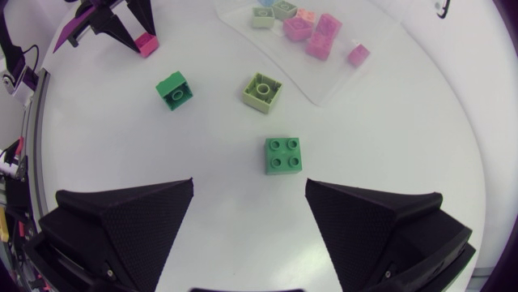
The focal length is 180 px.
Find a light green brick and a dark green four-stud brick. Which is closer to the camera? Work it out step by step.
Light green brick: pixel (262, 92), depth ≈ 19.4 cm
Dark green four-stud brick: pixel (284, 156), depth ≈ 16.4 cm
Compare the depths: 16.4 < 19.4
Closer to the camera: dark green four-stud brick
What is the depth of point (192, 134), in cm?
18.9
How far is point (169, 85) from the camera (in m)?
0.17
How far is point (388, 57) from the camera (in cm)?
24.7
